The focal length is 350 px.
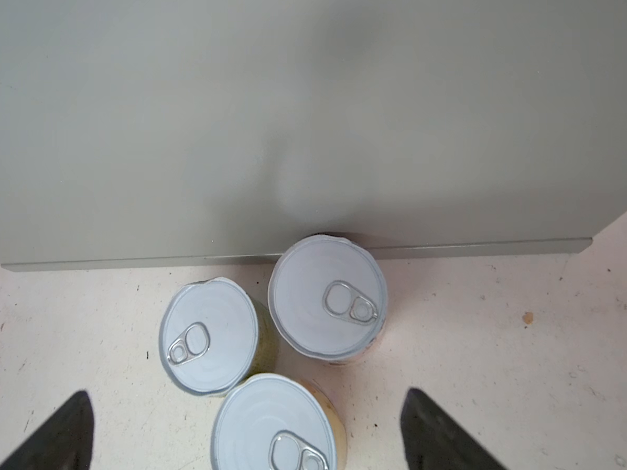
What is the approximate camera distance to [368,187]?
200mm

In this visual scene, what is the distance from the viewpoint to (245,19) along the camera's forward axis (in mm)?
101

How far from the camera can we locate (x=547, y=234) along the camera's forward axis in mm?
261

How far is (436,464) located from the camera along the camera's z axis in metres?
0.089

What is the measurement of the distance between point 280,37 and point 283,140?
0.052 m

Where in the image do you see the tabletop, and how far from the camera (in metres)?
[575,385], 0.258 metres

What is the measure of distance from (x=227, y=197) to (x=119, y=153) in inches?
2.63

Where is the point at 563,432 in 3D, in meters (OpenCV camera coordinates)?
(0.141, 0.107, 0.251)

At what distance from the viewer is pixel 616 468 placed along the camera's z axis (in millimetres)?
243

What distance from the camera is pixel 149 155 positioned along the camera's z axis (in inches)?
6.38

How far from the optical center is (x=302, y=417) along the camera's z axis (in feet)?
0.702

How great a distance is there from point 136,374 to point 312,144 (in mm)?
259

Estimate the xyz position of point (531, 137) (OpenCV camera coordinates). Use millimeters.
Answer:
(87, -38, 164)

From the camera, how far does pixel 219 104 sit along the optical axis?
133 millimetres

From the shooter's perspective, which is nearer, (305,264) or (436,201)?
(436,201)

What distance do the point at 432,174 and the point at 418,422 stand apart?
121mm

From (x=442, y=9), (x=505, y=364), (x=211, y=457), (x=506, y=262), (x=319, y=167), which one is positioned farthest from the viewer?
(x=506, y=262)

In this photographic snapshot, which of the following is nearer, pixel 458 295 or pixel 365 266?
pixel 365 266
